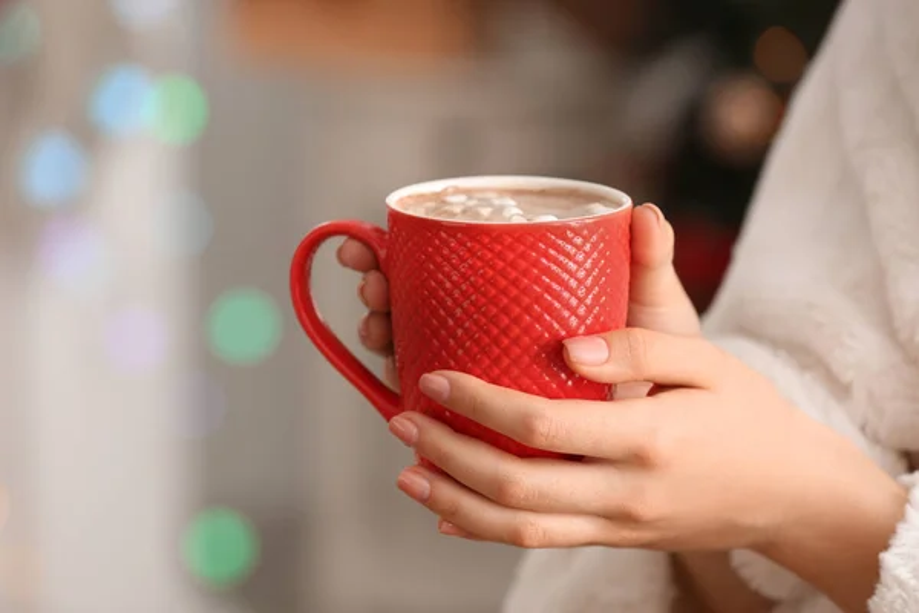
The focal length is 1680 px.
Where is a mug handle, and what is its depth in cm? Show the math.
Pixel: (322, 327)
Edge pixels: (319, 226), (386, 420)
Size in pixels = sqrt((386 - 319)^2 + (420 - 226)^2) = 205 px
Physical size ≈ 7.4 cm
Depth = focal length * physical size / size in pixels = 1680 * 7.4 / 205 = 60.6 cm
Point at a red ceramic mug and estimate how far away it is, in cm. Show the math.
Pixel: (481, 296)
Edge pixels: (300, 324), (628, 272)
Size in pixels = sqrt((628 - 300)^2 + (324 - 272)^2) = 332 px
Physical size ≈ 10.8 cm
Depth = focal length * physical size / size in pixels = 1680 * 10.8 / 332 = 54.7 cm
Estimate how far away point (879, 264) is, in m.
0.69
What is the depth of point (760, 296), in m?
0.71
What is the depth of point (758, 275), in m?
0.73
